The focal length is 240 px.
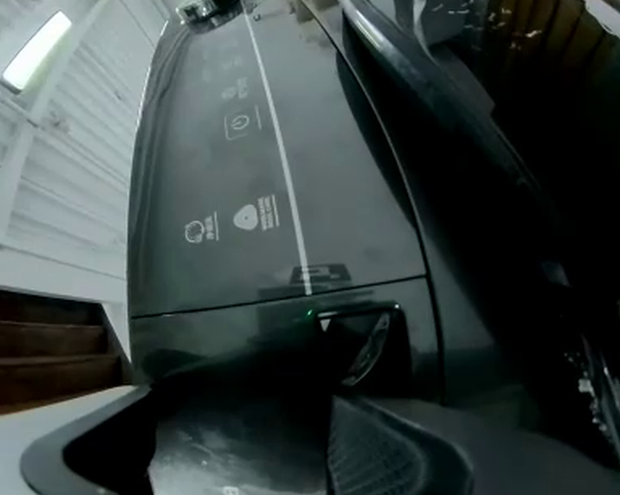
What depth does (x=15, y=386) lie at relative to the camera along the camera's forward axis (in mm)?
507

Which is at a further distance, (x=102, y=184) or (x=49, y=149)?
(x=102, y=184)

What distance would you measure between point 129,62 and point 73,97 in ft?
5.057

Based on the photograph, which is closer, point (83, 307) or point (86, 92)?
point (83, 307)

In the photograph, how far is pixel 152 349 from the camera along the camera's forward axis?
0.276 feet

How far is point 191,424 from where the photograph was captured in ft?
0.260

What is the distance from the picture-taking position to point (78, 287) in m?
1.187

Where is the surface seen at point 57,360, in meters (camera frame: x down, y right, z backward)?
(0.651, -1.404, -0.817)

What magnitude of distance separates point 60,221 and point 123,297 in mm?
852

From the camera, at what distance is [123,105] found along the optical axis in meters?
2.299

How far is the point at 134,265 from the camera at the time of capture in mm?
92

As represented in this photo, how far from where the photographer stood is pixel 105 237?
1.794 m

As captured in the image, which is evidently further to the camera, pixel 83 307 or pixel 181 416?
pixel 83 307

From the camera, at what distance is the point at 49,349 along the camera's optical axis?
0.855m

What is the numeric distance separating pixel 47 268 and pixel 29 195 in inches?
26.13

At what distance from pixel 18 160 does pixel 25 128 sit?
289mm

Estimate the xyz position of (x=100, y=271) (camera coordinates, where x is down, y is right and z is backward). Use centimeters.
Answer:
(16.6, -160.7, -143.9)

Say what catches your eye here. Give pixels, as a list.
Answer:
- round door [549,184]
